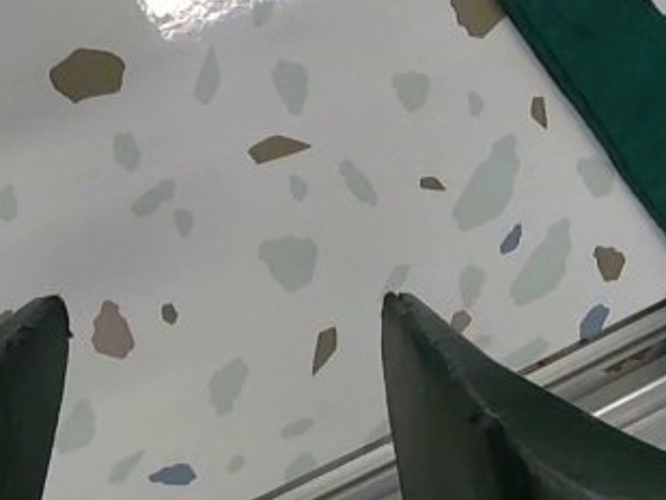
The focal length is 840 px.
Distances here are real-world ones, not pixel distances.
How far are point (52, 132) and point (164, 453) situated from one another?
11.9 cm

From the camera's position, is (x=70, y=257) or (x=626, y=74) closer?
(x=70, y=257)

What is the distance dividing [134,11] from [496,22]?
11.0cm

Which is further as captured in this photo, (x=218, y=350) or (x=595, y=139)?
(x=595, y=139)

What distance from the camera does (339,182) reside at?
25.7 cm

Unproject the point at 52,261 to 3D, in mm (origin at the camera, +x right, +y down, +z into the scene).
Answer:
(-79, 3, 232)

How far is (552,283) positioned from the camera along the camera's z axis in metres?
0.314

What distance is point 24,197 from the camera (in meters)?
0.220

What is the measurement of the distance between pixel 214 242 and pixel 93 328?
0.044 metres

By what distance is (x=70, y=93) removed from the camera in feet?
0.693

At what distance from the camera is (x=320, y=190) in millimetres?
256

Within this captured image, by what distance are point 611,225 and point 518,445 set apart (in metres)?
0.242

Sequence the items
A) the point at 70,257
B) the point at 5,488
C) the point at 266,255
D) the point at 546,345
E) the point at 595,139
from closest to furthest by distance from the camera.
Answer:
the point at 5,488, the point at 70,257, the point at 266,255, the point at 595,139, the point at 546,345

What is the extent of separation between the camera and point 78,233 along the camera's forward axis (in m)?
0.231

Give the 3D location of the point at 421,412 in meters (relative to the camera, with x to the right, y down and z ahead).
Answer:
(0.012, 0.022, 0.120)

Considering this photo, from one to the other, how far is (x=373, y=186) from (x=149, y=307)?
3.06 inches

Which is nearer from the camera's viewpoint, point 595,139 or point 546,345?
point 595,139

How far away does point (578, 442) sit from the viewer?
0.087m

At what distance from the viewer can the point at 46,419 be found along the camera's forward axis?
0.132 metres

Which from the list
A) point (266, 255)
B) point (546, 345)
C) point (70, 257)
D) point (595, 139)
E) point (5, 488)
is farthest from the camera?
point (546, 345)

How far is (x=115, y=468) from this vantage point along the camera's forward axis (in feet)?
0.903

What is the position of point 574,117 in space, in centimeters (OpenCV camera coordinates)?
(8.0, -4.4, 28.2)

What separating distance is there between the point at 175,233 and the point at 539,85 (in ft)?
0.408
